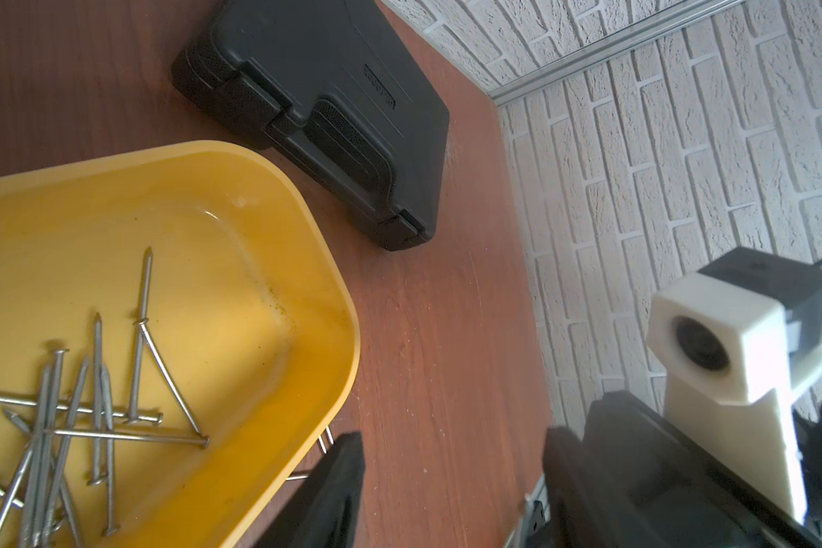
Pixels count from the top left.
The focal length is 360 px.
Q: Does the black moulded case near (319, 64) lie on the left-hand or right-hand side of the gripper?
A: Left, I think.
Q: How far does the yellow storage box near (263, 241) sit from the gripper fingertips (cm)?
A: It measures 21.0 cm.
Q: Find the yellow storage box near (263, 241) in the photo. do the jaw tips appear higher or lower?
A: The jaw tips are lower in the photo.
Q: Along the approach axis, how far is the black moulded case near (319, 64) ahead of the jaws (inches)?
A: The black moulded case near (319, 64): 9.1 in.
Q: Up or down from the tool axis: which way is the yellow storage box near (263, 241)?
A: Move the gripper down.
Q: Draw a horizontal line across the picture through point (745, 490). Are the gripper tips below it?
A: No.
